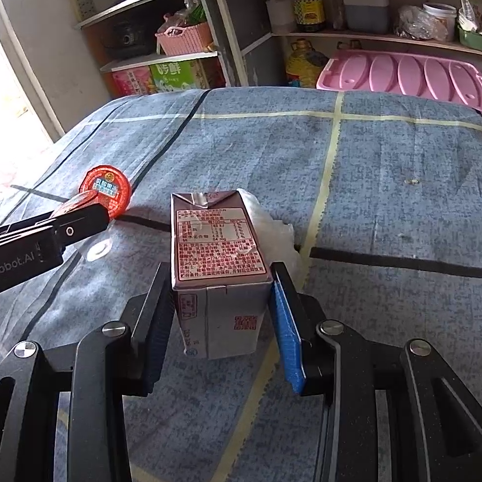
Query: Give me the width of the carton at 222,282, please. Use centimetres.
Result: 3.6 cm
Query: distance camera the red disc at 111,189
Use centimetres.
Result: 24.8 cm
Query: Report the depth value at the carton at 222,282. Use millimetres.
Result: 107 mm
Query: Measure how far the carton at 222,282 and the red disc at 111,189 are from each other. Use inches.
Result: 6.8 in
